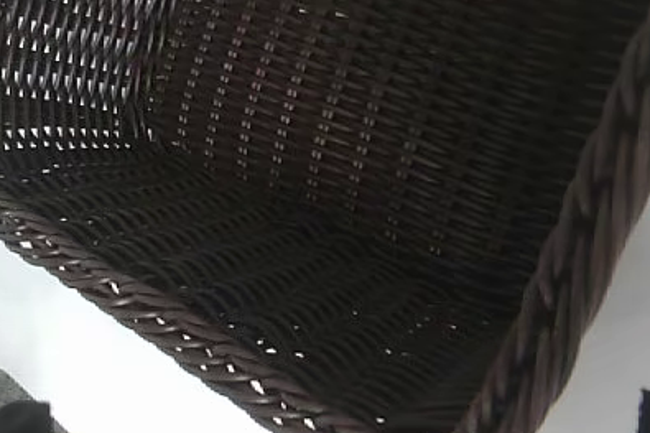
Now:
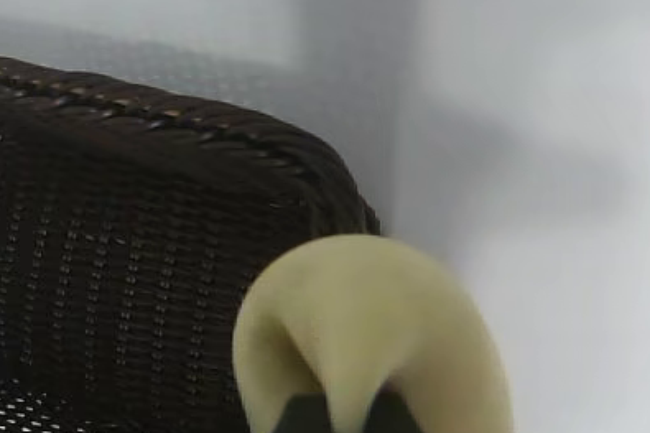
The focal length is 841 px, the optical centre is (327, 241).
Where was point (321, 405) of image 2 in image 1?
on the gripper
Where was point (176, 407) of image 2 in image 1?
[377, 221]
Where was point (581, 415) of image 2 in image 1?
out of view
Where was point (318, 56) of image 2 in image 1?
out of view
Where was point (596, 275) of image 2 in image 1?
out of view
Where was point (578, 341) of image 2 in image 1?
out of view
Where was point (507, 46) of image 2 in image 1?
out of view
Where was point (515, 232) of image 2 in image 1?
out of view
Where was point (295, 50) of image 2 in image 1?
out of view
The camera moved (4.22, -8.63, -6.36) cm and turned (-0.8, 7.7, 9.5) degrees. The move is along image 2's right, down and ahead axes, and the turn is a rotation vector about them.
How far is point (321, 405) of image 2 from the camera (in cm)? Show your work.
Match in image 1: it moves with the camera, so can't triangulate
Estimated depth ~ 11.2 cm
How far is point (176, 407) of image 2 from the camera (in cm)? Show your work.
Match in image 1: (377, 221)
Lens distortion: small
Corrected for the turn = (377, 221) rotated by (0.8, -7.7, -9.5) degrees = (259, 211)
Parallax in y = 211 - 407 = -196 px
Pixels from centre = 211 - 241 = -30 px
Depth = (focal length * move down - pixels from centre * move ahead) / parallax = (841 * (-8.63) - (-30) * (-6.36)) / (-196) = (-7257.83 - 190.8) / (-196) = -7448.63 / (-196) = 38.0 cm
